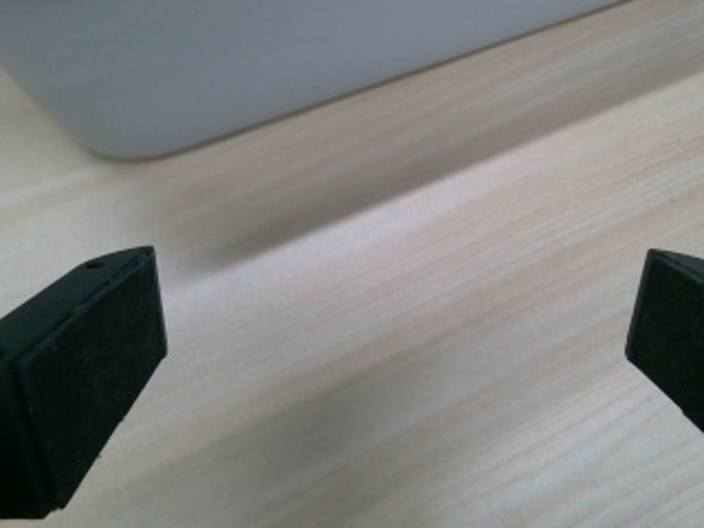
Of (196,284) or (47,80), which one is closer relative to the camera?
(47,80)

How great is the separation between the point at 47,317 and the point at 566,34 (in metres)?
0.22

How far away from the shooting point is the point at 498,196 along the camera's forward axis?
174mm

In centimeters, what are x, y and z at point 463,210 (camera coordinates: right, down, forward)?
(4.0, -1.9, 17.1)

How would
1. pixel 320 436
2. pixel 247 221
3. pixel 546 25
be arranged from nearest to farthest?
pixel 320 436, pixel 247 221, pixel 546 25

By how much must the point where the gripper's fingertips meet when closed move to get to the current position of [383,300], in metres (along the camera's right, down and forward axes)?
(-0.002, 0.010, 0.047)

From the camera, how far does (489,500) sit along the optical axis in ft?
0.46

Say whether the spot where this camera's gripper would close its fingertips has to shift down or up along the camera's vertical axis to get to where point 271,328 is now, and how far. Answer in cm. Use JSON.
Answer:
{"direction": "down", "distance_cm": 1.8}

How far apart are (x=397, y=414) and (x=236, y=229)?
80 mm

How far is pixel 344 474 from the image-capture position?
0.459ft

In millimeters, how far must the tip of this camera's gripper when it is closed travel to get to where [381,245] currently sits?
54

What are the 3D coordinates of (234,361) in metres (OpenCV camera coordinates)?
(-0.036, 0.030, 0.148)

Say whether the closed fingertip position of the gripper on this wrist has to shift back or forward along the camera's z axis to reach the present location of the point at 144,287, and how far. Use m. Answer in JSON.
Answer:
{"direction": "back", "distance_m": 0.027}

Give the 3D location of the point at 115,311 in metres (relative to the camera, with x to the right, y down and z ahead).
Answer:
(-0.037, 0.007, 0.076)

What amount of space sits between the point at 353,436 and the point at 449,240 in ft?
0.24

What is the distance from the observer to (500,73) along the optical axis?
0.19m

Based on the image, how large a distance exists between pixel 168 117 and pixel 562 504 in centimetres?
16.7

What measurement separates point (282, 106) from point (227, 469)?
0.388 ft

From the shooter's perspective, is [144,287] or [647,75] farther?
[647,75]

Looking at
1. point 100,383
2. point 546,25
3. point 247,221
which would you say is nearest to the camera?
point 100,383

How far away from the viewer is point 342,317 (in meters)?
0.15

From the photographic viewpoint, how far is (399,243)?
0.541ft

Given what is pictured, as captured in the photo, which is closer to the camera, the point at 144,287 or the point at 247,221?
the point at 144,287

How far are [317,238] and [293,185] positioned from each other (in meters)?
0.02

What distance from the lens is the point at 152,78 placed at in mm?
128

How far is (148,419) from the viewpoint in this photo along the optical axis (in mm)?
141

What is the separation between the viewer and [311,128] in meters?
0.18
